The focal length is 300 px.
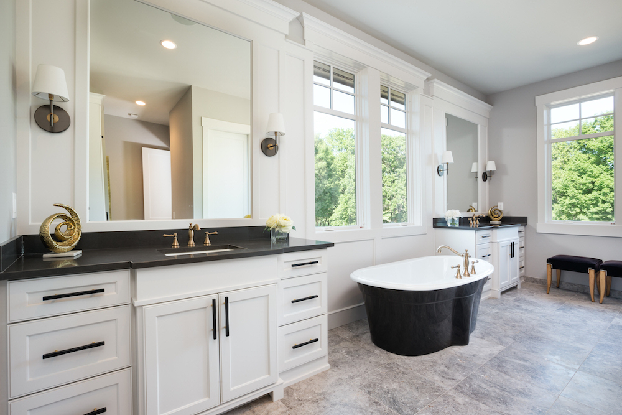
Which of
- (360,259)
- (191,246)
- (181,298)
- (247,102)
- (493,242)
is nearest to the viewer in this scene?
(181,298)

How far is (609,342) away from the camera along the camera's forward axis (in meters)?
2.61

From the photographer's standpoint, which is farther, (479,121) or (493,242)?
(479,121)

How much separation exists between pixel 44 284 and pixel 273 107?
1.93 m

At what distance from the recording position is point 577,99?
14.5ft

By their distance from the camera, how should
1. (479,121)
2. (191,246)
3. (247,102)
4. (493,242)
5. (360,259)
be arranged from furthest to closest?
(479,121) → (493,242) → (360,259) → (247,102) → (191,246)

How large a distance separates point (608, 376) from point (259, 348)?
2373 mm

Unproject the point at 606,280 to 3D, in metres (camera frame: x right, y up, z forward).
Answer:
(3.90, -0.96, 4.01)

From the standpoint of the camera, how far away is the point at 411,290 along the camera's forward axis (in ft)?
7.50

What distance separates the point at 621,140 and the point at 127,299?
570 centimetres

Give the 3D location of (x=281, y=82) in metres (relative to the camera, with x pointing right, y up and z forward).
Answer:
(-0.25, 1.07, 2.60)

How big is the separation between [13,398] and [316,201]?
7.62 ft

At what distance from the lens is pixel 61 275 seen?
127 cm

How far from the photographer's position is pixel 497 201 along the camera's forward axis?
5.15 m

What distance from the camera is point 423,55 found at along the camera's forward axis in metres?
3.88

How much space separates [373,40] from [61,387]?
12.6 ft

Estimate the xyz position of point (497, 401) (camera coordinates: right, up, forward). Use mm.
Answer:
(1116, -1159, 1823)

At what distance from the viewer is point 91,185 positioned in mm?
1812

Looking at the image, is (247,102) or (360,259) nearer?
(247,102)

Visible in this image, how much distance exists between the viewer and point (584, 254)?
428 cm

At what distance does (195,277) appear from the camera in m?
1.56

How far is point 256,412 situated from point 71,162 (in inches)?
70.5
